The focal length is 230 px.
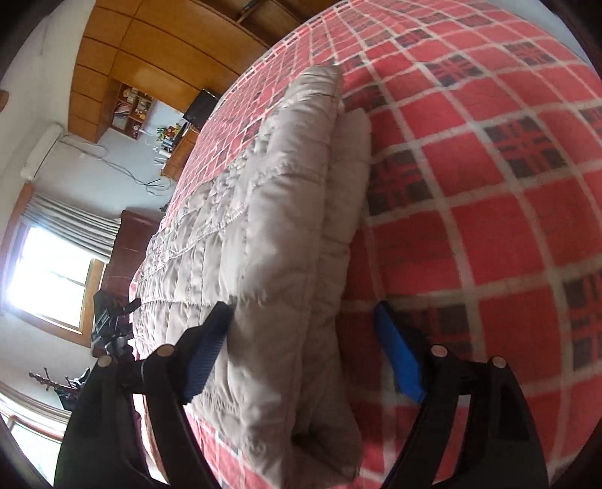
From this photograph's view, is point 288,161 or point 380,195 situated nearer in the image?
point 288,161

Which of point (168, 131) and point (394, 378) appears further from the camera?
point (168, 131)

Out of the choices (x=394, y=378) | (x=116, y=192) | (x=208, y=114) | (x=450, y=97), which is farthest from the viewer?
(x=116, y=192)

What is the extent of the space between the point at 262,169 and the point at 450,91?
0.503ft

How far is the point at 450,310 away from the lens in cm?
8.8

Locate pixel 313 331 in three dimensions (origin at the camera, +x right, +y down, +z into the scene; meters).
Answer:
(0.005, 0.041, 0.107)

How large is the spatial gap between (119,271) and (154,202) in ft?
3.560

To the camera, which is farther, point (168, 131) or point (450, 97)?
point (168, 131)

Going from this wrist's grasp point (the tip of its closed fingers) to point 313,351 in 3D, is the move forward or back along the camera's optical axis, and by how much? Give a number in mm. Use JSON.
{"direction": "back", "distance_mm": 25}

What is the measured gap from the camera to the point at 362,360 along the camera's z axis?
109 mm

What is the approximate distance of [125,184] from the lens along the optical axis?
2347mm

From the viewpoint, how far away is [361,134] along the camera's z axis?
0.444 ft

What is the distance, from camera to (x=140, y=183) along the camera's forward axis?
2522 mm

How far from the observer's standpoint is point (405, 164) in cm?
13.1

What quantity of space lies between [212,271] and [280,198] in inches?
3.18

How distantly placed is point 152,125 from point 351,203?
3.686m

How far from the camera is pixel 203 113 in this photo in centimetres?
177.3

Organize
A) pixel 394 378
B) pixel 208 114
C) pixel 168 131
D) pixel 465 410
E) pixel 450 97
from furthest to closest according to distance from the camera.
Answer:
pixel 168 131 > pixel 208 114 > pixel 450 97 > pixel 394 378 > pixel 465 410

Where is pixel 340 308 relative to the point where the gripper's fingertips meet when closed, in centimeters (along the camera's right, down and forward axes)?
(2.1, 0.0, 0.1)

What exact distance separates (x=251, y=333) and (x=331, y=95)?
152 mm

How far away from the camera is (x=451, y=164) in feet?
0.358

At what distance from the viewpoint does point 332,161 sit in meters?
0.132

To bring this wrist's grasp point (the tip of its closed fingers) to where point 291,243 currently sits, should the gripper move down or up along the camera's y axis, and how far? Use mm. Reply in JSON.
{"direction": "up", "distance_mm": 38}

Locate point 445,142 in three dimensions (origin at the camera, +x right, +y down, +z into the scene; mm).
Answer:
(91, -65, 114)

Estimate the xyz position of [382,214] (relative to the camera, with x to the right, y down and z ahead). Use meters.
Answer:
(0.048, -0.019, 0.133)

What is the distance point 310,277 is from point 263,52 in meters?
2.059

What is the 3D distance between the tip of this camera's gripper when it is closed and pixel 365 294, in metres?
0.036
